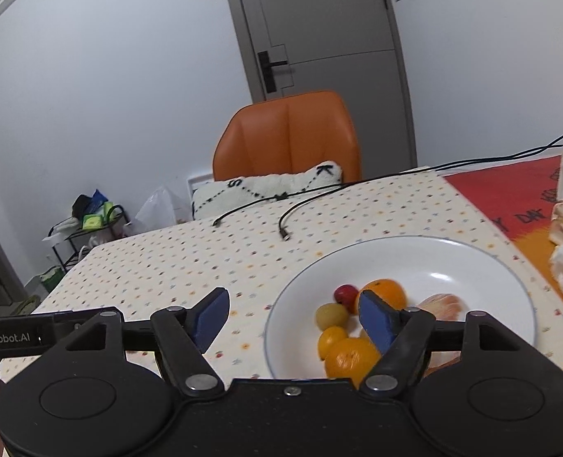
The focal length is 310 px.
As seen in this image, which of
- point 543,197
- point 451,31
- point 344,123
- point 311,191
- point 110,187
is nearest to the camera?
point 543,197

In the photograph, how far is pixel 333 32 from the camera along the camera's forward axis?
1.395 m

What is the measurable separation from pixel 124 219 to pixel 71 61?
3.723 feet

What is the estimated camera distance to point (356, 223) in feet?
1.339

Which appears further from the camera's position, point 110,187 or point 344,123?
point 110,187

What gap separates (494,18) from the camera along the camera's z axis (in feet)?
2.010

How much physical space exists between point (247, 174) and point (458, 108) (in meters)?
0.920

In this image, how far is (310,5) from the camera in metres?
1.325

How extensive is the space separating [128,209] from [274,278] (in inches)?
71.60

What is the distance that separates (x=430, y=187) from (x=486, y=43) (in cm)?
76.0

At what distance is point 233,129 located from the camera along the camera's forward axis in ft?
3.111

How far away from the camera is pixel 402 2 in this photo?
117.8cm

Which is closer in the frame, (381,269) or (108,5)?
(381,269)

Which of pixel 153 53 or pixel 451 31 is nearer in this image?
pixel 451 31

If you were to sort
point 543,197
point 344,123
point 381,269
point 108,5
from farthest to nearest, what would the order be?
point 108,5 > point 344,123 > point 543,197 > point 381,269

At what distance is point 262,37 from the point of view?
1.411m

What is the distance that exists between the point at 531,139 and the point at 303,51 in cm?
121.9

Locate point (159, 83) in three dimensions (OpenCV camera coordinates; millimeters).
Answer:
(-703, -820, 1514)

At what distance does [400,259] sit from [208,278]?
9.14 inches

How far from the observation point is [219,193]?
0.898 m

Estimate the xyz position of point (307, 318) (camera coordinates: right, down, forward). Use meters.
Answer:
(0.021, 0.076, 0.253)

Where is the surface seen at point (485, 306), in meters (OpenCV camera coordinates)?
(0.165, 0.065, 0.205)

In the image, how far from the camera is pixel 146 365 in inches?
10.17
